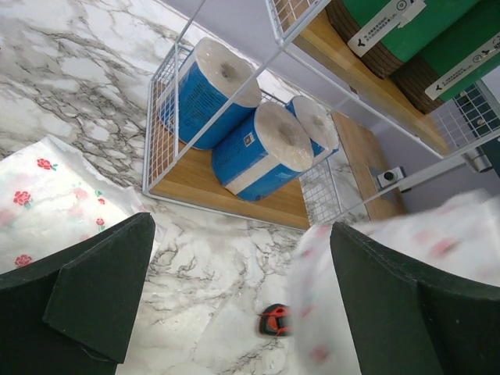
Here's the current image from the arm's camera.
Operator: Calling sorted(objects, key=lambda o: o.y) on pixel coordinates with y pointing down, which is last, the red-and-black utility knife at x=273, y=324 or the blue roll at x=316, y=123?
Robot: the red-and-black utility knife
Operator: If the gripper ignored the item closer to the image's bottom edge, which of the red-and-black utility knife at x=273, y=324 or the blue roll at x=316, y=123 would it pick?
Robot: the blue roll
